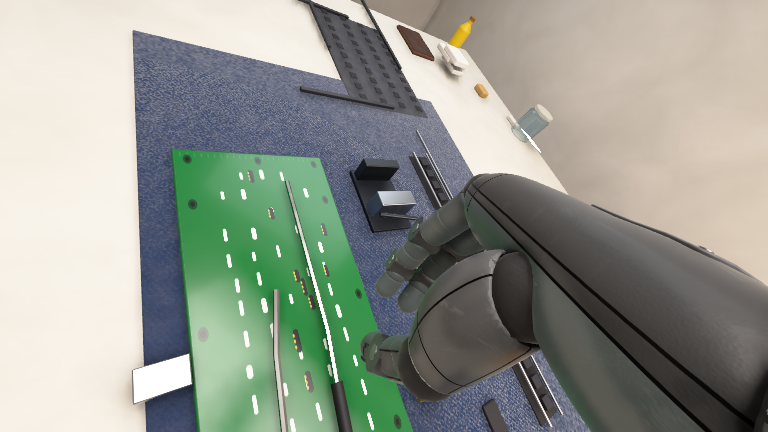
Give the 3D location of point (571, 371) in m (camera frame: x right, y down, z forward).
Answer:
(0.039, 0.032, 0.060)

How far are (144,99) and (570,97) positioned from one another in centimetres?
204.6

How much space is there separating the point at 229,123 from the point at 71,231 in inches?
13.42

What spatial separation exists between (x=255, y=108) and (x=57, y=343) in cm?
55.5

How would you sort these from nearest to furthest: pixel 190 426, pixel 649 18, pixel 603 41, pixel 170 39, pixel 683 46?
pixel 190 426
pixel 170 39
pixel 683 46
pixel 649 18
pixel 603 41

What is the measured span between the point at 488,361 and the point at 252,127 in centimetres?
72.1

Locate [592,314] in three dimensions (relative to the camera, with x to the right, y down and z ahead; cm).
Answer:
(4.2, 2.0, 5.9)

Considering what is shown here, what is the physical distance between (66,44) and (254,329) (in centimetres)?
66.5

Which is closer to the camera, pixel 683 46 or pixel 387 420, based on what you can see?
pixel 387 420

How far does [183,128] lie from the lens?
585 mm

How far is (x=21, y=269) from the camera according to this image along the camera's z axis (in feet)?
1.227

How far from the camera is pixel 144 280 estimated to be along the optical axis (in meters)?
0.426

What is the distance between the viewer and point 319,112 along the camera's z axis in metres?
0.820

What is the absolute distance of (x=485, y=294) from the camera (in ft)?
0.272

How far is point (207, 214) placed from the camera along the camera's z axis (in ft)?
1.680

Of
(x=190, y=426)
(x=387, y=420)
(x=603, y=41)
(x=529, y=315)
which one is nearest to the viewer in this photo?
(x=529, y=315)

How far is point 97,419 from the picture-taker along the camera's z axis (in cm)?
34.1

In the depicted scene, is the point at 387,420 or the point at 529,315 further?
the point at 387,420

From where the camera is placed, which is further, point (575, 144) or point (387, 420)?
point (575, 144)

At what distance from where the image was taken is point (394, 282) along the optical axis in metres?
0.199

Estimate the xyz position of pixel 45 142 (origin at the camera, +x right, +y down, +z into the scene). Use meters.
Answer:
(-0.537, -0.117, 0.460)

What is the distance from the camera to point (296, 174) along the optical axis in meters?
0.655

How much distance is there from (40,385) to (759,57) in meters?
2.285
